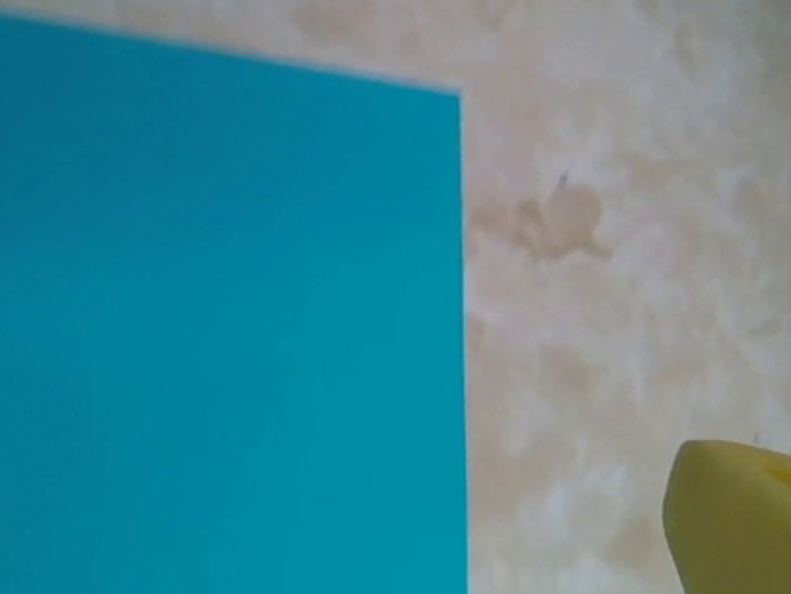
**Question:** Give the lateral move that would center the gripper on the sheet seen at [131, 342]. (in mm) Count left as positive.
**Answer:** +46

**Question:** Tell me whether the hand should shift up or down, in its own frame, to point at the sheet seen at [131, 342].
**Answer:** down

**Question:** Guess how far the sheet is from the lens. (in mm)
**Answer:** 209

